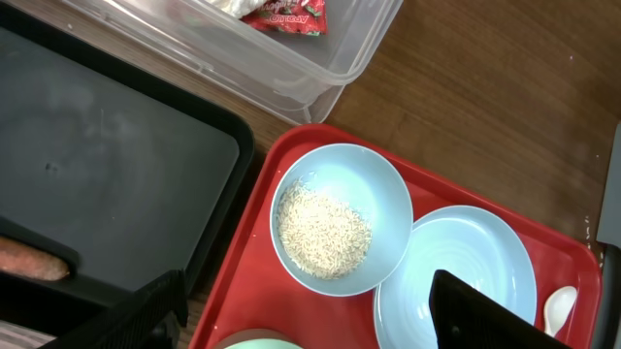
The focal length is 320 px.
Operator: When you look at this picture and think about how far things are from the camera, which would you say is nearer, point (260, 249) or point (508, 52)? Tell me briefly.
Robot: Should be point (260, 249).
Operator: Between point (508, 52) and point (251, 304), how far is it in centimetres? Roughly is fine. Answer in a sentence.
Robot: The distance is about 39 cm.
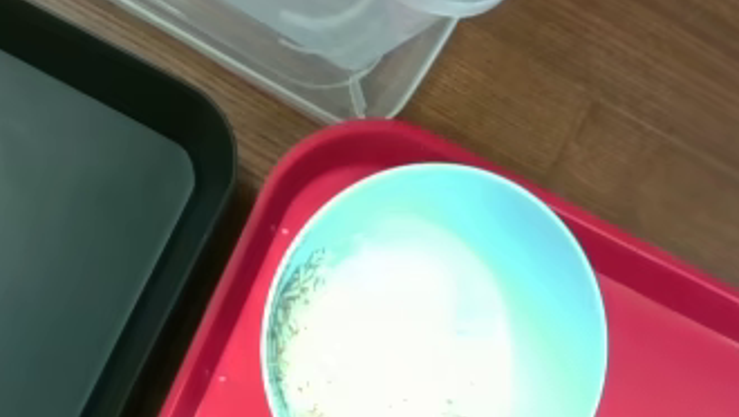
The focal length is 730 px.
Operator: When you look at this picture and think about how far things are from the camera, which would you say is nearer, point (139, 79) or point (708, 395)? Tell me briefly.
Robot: Should be point (139, 79).
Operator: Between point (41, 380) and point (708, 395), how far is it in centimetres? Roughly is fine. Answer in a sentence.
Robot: The distance is about 27 cm.
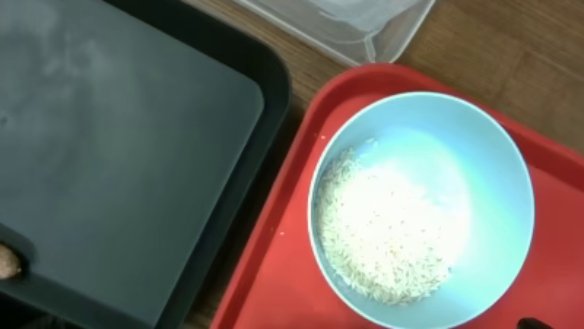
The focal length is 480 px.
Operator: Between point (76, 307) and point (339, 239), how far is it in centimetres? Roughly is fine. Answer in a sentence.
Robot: The distance is about 15 cm.
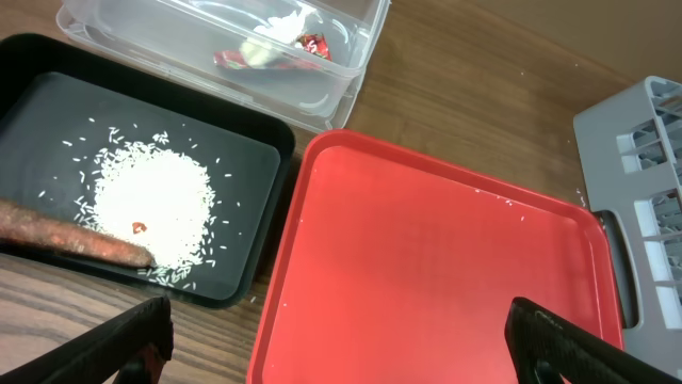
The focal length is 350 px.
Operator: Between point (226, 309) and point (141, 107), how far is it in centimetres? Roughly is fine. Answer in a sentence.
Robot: The distance is about 22 cm.
